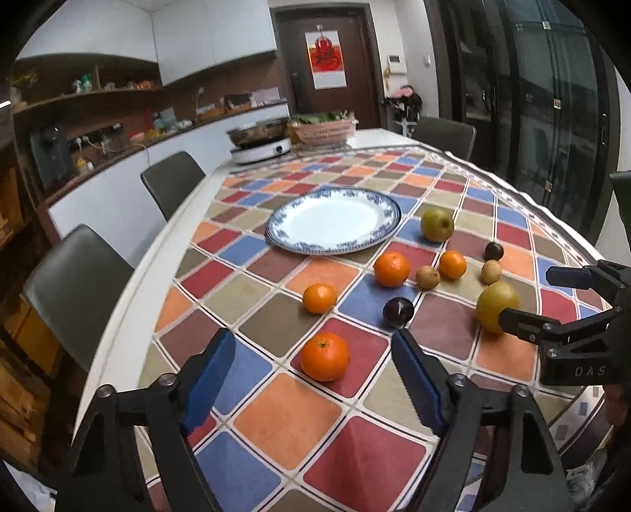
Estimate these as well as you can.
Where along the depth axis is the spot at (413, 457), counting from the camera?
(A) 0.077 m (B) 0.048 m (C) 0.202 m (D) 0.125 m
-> (D) 0.125 m
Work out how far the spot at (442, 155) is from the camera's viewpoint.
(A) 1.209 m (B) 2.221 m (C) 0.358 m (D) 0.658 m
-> (D) 0.658 m
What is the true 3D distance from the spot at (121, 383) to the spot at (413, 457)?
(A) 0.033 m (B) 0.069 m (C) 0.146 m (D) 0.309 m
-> (D) 0.309 m
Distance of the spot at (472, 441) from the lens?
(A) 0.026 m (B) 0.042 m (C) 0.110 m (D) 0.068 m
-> (B) 0.042 m
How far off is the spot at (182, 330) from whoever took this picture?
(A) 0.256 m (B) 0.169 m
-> (A) 0.256 m
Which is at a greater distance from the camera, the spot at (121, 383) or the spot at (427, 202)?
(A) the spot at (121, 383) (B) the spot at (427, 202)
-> (B) the spot at (427, 202)
